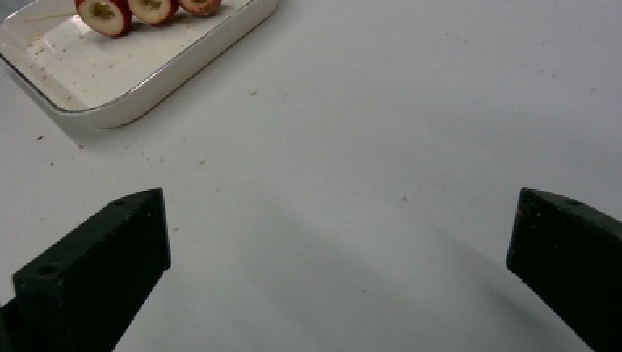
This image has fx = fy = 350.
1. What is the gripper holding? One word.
Nothing
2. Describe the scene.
Two dark gripper jaws stand open over a pale, mostly bare surface scattered with small crumbs. In the upper left, a shallow tray with a dark rim line holds a row of round, red-edged pieces, partly cut off by the top of the photo.
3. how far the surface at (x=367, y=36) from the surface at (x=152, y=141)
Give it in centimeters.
12.1 centimetres
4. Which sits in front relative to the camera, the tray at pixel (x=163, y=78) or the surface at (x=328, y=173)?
the surface at (x=328, y=173)
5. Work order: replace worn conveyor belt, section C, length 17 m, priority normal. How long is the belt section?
The belt section is 17 m long.
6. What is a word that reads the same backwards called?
A palindrome
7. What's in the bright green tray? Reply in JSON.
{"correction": "the tray is white or cream, not bright green", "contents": "round red-edged pieces with hollow, pale centres"}
